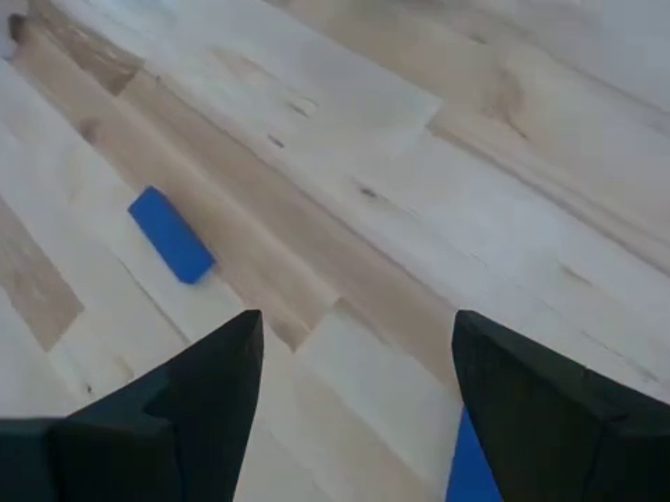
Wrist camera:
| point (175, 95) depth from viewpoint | 13.9 inches. |
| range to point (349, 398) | 9.9 inches. |
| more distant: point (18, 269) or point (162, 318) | Point (18, 269). |
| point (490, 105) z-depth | 10.7 inches. |
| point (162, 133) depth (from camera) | 13.7 inches. |
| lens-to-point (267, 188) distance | 12.0 inches. |
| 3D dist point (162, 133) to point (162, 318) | 5.7 inches. |
